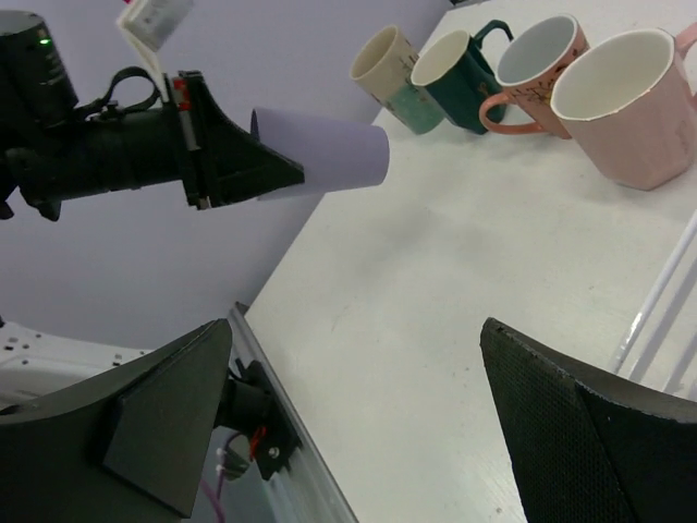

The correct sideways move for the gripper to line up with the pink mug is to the right.
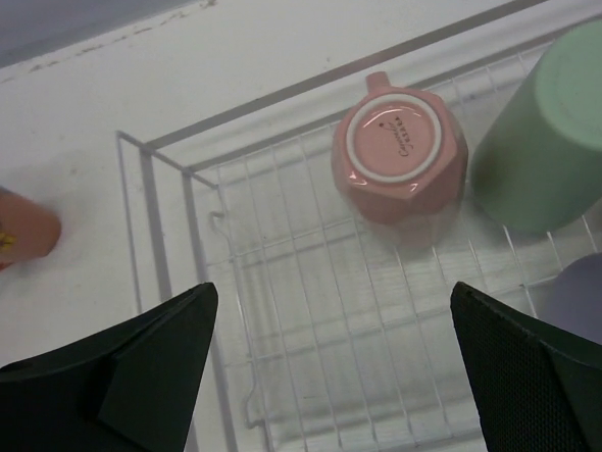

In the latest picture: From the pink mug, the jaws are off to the left as seen in the photo.
